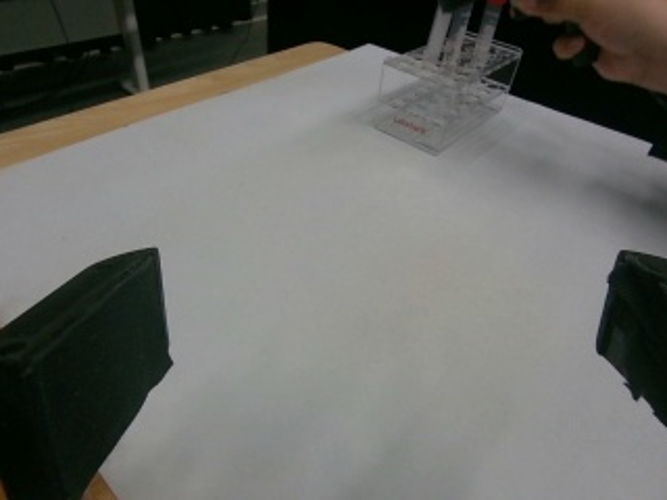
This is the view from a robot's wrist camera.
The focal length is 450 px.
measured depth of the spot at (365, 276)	316 mm
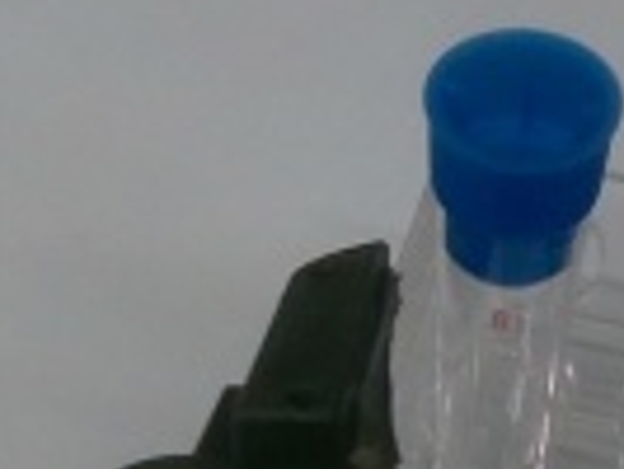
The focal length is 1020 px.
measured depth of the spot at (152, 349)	211 mm
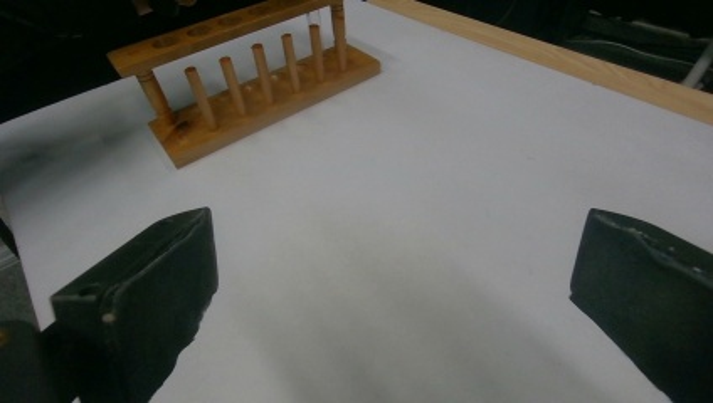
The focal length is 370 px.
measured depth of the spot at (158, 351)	67 mm
